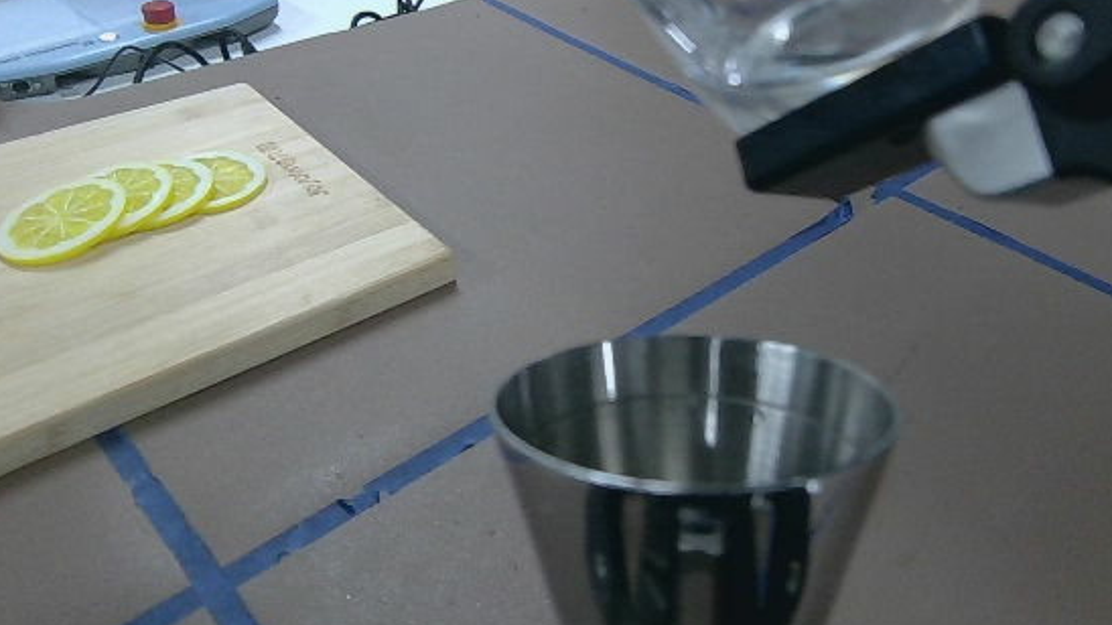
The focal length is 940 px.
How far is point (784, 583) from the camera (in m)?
0.099
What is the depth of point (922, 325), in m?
0.433
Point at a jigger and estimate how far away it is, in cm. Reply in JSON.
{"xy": [654, 508], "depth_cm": 9.1}
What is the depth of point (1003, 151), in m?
0.100
